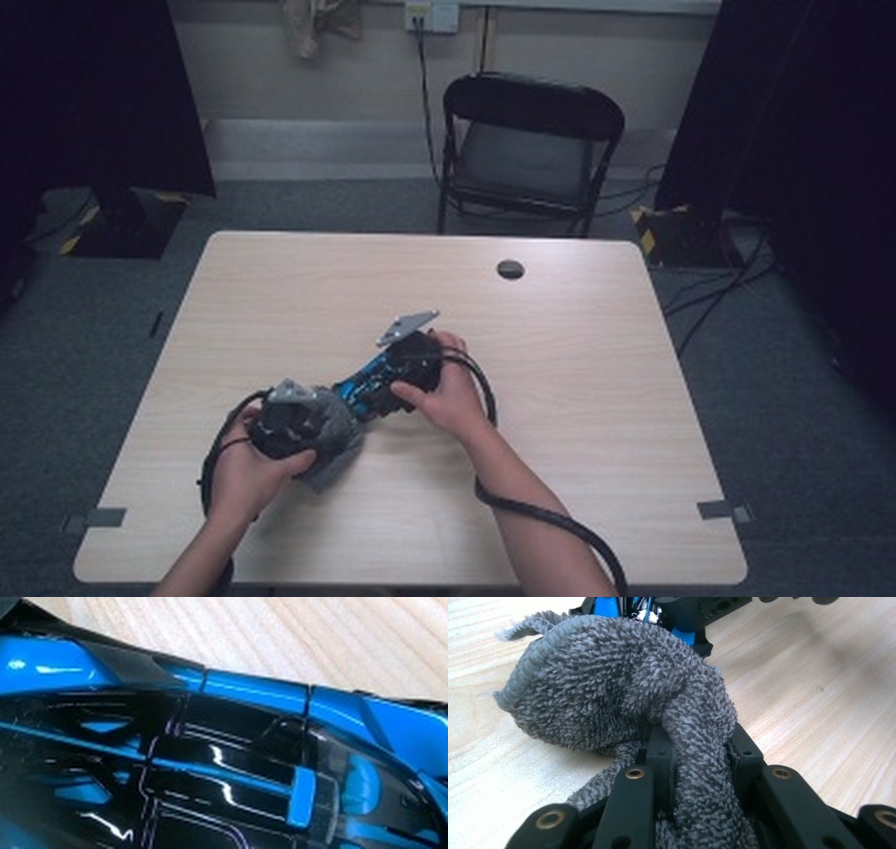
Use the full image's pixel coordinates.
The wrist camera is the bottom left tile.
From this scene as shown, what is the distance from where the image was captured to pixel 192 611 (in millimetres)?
152

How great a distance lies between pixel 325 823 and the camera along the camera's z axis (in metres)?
0.090

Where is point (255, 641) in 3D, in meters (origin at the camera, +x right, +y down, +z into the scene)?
(0.009, -0.025, 0.147)

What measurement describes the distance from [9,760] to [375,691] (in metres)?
0.100

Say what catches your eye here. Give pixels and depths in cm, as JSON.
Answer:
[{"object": "toy car", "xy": [200, 832], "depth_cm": 8.6}]

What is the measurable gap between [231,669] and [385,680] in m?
0.045

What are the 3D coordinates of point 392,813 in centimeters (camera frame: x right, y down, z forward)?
(3.4, 1.8, 9.9)

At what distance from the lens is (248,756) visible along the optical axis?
9.1 cm

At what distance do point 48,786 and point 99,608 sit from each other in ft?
0.257

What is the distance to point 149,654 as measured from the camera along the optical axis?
11.2 cm

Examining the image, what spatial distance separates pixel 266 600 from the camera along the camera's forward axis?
155 mm

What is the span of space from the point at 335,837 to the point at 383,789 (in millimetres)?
16

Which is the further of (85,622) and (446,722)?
(85,622)

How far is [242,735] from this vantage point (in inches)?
3.71

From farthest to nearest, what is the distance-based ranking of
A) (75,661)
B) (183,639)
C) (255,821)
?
(183,639) → (75,661) → (255,821)

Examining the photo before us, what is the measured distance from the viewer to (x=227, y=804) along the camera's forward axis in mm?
87

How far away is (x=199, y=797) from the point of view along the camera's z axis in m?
0.088

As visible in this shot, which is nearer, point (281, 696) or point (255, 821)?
point (255, 821)
